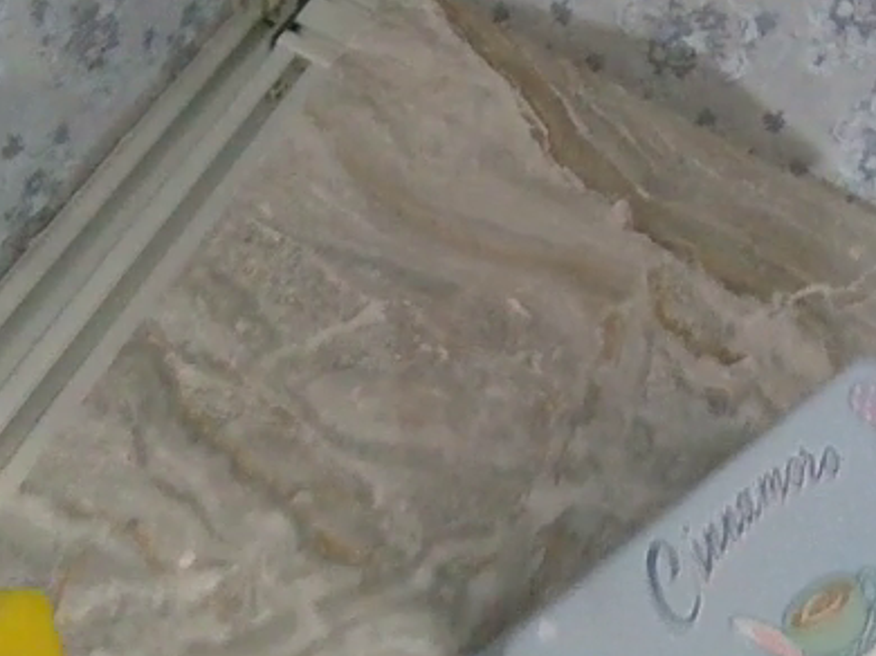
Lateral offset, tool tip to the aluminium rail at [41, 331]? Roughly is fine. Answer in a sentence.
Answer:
The sideways correction needed to align the end effector with the aluminium rail at [41, 331] is 6 inches to the left.
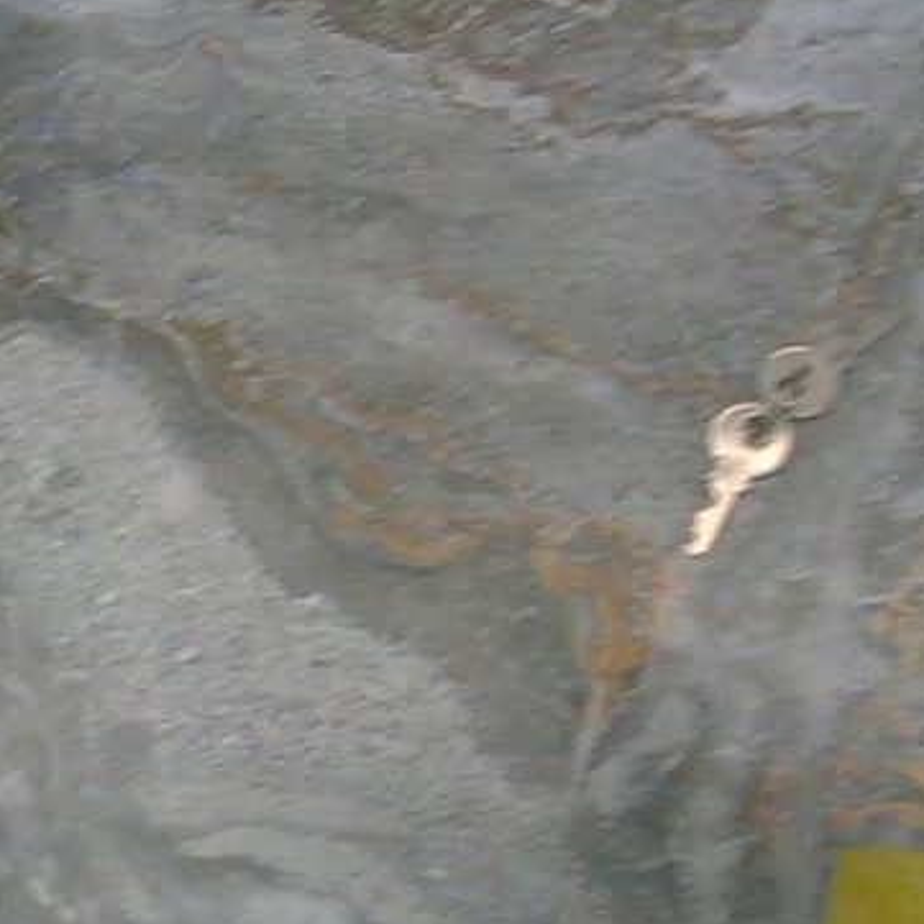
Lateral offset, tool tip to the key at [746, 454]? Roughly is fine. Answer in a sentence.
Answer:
The sideways correction needed to align the end effector with the key at [746, 454] is 3 inches to the right.
